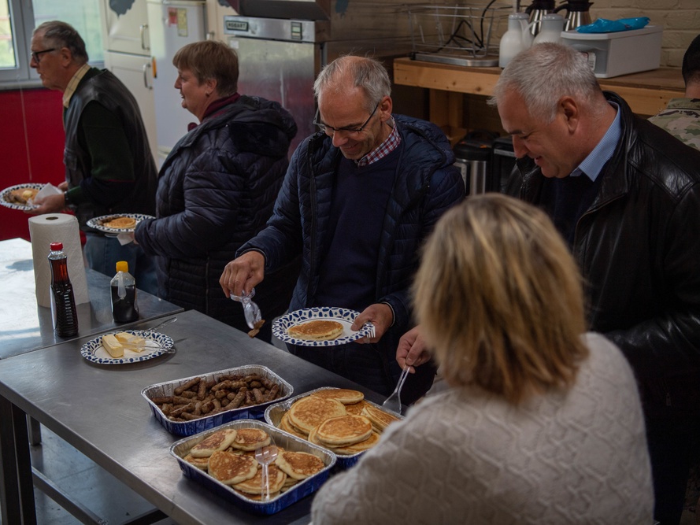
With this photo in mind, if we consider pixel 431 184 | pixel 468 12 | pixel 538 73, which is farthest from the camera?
pixel 468 12

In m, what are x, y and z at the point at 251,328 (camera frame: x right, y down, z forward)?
(-0.36, 0.24, 2.83)

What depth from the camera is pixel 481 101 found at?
5.05 metres

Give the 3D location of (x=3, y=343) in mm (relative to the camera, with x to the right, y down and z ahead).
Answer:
(-1163, 272, 2609)

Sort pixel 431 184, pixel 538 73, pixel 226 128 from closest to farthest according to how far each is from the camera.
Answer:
pixel 538 73 → pixel 431 184 → pixel 226 128

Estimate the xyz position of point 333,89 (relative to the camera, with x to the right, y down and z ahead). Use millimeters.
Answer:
(-51, -540, 2420)

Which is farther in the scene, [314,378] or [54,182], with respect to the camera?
[54,182]

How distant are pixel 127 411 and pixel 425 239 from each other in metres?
1.04

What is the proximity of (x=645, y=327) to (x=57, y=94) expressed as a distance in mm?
5744

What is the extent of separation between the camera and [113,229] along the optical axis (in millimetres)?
3420

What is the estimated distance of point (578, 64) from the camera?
201 cm

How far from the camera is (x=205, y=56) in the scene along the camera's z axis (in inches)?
125

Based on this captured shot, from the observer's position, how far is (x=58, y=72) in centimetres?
395

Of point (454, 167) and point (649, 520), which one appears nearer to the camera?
point (649, 520)

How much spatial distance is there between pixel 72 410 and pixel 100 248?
73.2 inches

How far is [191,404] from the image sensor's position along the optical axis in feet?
6.78

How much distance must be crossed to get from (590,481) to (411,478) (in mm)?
268

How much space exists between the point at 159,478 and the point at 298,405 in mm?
404

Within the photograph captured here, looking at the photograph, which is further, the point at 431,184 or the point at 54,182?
the point at 54,182

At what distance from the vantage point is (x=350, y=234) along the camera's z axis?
2584 mm

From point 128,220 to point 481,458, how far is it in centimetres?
277

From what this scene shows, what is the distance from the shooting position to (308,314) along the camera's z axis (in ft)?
8.27

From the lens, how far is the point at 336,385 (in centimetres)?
222
